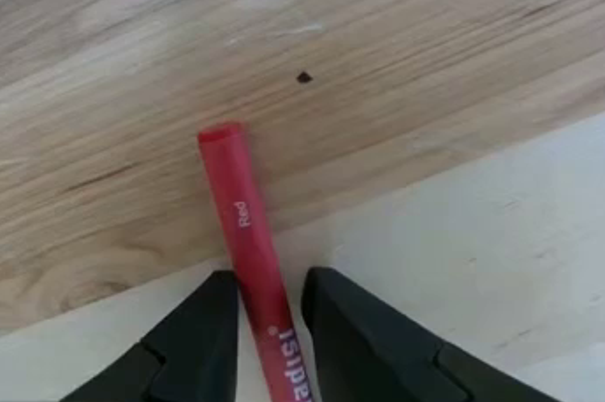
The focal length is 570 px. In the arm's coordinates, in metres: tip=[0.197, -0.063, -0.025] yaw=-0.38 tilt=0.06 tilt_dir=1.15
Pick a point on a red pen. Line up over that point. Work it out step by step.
Red pen: at (241, 211)
Spot straight below the gripper: (280, 299)
Offset right in the image: about -0.008 m
Offset up in the image: about 0.022 m
Image right, in the arm's axes = (cos(yaw), sin(yaw)) = (cos(-0.38), sin(-0.38)) = (0.929, -0.371)
Image up, in the arm's axes = (-sin(yaw), cos(yaw)) = (0.371, 0.929)
Move = offset right * image right + offset up * image up = -0.008 * (0.929, -0.371) + 0.022 * (0.371, 0.929) = (0.001, 0.023) m
Goal = tip + move = (0.197, -0.063) + (0.001, 0.023) = (0.198, -0.040) m
Length of the move = sqrt(0.001^2 + 0.023^2) = 0.023 m
Lined up already (within 0.02 m)? 0.023 >= 0.02, so no
